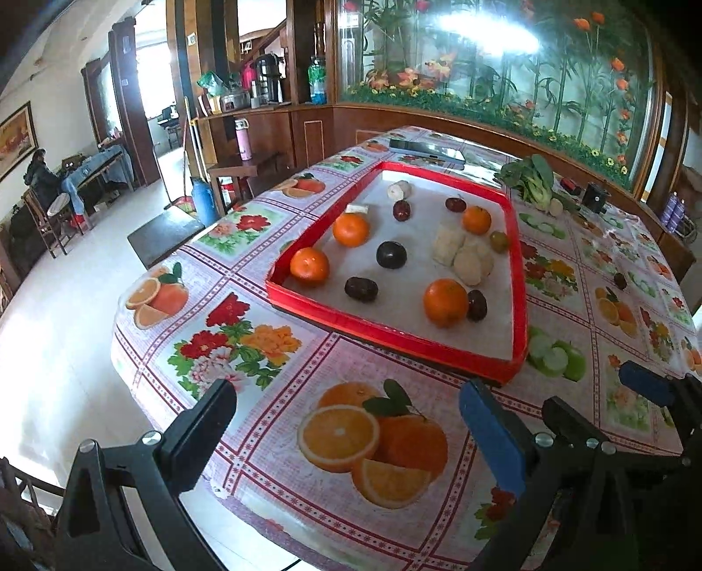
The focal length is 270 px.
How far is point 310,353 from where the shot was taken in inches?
7.49

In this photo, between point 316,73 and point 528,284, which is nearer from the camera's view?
point 528,284

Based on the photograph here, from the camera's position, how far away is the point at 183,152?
171.9cm

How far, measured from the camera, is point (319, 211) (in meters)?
0.319

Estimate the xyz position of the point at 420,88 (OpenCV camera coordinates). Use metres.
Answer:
(0.374, -1.083, 1.009)

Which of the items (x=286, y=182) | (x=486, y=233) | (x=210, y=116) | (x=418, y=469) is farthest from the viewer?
(x=210, y=116)

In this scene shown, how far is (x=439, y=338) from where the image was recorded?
196mm

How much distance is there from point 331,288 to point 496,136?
4.280 feet

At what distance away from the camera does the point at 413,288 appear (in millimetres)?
231

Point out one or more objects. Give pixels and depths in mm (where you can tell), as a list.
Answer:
- red tray (395, 338): 173 mm
- single dark fruit (621, 280)

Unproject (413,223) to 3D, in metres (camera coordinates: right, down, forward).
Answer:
(0.079, -0.092, 0.300)

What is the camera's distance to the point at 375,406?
16.2 cm

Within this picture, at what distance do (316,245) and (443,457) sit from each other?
214mm

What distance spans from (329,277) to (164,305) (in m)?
0.162

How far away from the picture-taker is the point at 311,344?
196mm

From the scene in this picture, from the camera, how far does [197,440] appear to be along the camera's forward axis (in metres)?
0.069

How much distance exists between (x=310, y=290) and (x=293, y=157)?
147.3 centimetres

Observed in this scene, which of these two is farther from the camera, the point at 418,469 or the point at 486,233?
the point at 486,233
